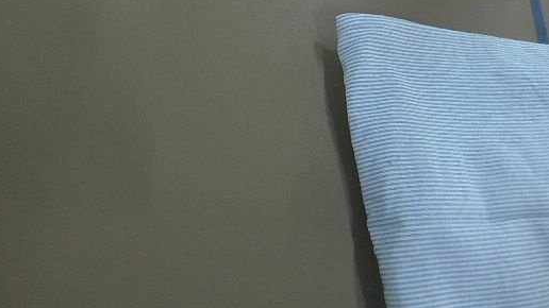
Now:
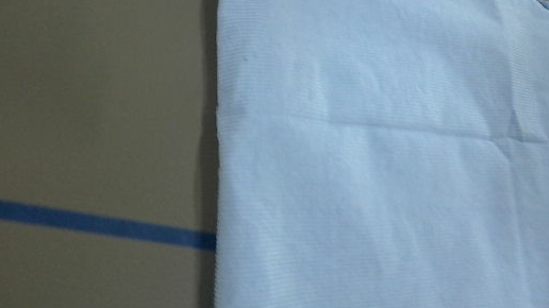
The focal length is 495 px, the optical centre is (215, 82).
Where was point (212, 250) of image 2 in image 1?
out of view
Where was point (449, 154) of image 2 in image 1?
out of view
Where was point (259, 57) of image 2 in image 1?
[401, 159]
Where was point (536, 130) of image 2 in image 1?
out of view
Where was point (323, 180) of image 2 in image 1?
[499, 289]
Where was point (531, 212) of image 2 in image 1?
out of view
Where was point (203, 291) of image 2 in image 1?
out of view
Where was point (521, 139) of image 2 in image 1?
out of view
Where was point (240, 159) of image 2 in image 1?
[408, 280]
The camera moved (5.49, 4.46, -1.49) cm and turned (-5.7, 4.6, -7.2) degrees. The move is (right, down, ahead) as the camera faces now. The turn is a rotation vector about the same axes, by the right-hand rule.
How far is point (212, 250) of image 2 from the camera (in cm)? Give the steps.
In image 1: out of view, so can't triangulate
Depth ≈ 28.2 cm
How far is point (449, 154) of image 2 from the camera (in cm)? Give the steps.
In image 1: out of view, so can't triangulate
Depth ≈ 36.4 cm
